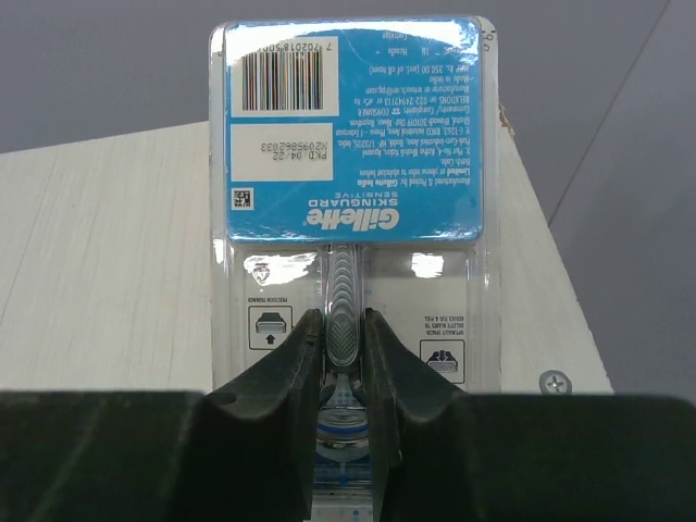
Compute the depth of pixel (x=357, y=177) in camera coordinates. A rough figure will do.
Maybe 0.13 m.
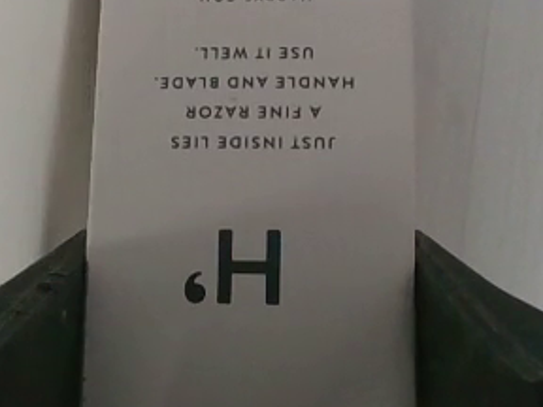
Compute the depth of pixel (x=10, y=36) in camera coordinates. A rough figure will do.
Maybe 0.14 m.
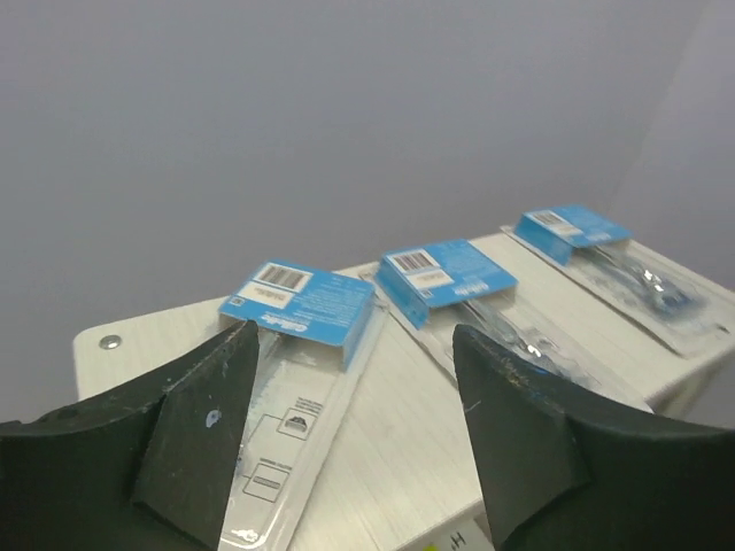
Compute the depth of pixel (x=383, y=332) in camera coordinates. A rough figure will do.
Maybe 0.30 m.
